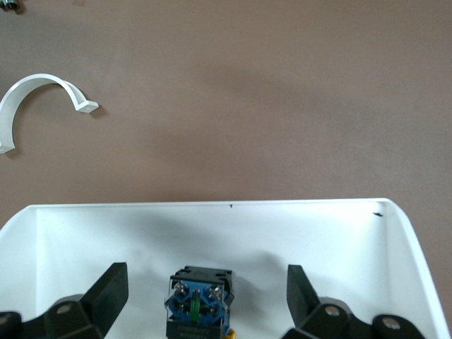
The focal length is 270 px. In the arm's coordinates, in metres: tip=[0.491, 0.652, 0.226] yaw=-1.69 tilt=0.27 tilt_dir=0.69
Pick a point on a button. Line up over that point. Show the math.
Button: at (200, 304)
Where the gripper would land: (219, 258)
Error right in the image ≈ -0.005 m
Error up in the image ≈ -0.019 m
Image right, in the arm's axes = (cos(yaw), sin(yaw)) = (cos(-1.69), sin(-1.69)) = (-0.119, -0.993)
Image up, in the arm's axes = (-sin(yaw), cos(yaw)) = (0.993, -0.119)
Move = error right × image right + error up × image up = -0.005 × (-0.119, -0.993) + (-0.019) × (0.993, -0.119) = (-0.018, 0.007) m
Goal = tip + move = (0.491, 0.652) + (-0.018, 0.007) = (0.473, 0.659) m
Distance to move = √((-0.018)² + 0.007²) = 0.019 m
Lined up already (within 0.02 m)? 0.019 < 0.02, so yes
